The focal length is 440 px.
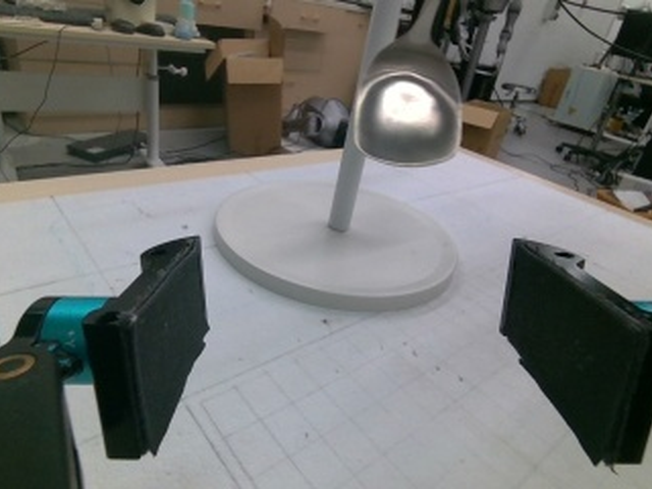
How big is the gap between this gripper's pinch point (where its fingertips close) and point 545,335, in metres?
0.046

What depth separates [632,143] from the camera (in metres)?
3.669

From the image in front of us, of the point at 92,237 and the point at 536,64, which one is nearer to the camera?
the point at 92,237

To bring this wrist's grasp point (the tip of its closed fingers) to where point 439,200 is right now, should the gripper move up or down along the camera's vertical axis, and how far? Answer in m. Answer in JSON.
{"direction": "up", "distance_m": 0.059}

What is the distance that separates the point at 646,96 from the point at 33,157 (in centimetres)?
450.5

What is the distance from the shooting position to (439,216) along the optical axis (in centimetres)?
47.8

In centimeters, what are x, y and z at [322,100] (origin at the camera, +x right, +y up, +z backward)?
(-2.1, 89.8, -276.6)

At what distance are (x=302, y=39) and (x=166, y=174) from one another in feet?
8.993

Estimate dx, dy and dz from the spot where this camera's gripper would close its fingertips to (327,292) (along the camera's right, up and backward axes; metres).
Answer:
(-0.005, -0.025, -0.188)

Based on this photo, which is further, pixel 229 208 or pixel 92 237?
pixel 229 208

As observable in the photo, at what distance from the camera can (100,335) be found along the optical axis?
66mm

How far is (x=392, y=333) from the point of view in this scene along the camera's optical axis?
0.292 m

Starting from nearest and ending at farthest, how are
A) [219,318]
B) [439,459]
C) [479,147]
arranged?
1. [439,459]
2. [219,318]
3. [479,147]

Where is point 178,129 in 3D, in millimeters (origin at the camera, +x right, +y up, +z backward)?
(-863, 672, -2551)

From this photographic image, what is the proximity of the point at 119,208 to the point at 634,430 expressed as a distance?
388 mm

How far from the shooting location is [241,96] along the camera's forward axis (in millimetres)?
2259

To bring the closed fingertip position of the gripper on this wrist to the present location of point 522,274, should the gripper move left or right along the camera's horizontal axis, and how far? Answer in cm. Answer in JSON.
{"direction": "right", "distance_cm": 3.7}

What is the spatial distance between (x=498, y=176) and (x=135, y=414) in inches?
26.05

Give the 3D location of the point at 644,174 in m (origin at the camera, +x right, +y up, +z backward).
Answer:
(2.242, 0.495, -3.163)

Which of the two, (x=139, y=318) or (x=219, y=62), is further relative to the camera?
(x=219, y=62)

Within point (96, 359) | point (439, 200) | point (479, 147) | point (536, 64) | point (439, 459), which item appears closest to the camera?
point (96, 359)

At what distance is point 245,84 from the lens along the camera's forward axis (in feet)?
7.315

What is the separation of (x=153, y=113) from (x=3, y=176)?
2.099 feet

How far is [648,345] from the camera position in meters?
0.067

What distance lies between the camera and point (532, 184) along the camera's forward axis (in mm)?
647

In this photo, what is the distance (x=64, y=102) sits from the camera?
1.760m

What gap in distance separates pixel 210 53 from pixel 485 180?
84.93 inches
